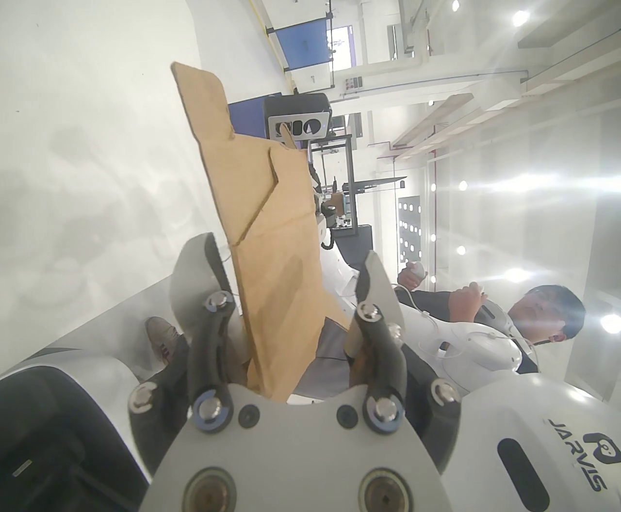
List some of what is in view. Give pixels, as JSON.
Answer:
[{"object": "carton", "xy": [270, 227]}]

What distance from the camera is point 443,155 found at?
6550 mm

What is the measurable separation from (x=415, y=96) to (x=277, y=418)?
263.83 inches

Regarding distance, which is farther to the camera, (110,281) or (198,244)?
(110,281)

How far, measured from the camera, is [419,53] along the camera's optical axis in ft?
15.312

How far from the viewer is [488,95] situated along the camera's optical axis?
4.460 meters

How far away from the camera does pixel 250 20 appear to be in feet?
9.575

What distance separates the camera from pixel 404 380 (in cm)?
7.2

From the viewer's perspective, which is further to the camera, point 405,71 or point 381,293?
point 405,71

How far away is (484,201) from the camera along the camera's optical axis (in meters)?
5.253

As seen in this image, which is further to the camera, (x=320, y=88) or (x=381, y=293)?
(x=320, y=88)

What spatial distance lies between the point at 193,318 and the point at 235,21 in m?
3.660

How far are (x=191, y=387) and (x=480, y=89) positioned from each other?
22.684ft

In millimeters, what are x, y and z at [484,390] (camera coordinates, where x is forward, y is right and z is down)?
(295, 247, 181)

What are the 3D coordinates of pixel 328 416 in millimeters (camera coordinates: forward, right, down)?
(61, 7, 43)

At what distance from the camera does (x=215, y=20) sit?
202.9 cm

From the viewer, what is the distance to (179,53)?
0.470m

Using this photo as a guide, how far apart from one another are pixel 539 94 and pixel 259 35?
5386 mm
